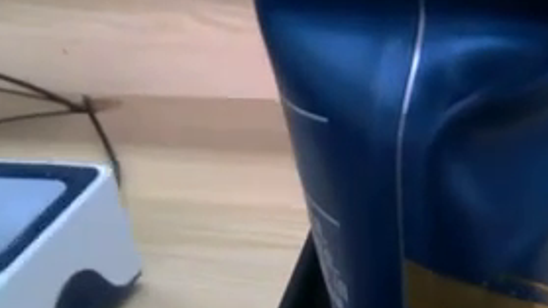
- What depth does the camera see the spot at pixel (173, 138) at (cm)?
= 56.6
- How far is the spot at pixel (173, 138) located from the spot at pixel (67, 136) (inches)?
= 3.8
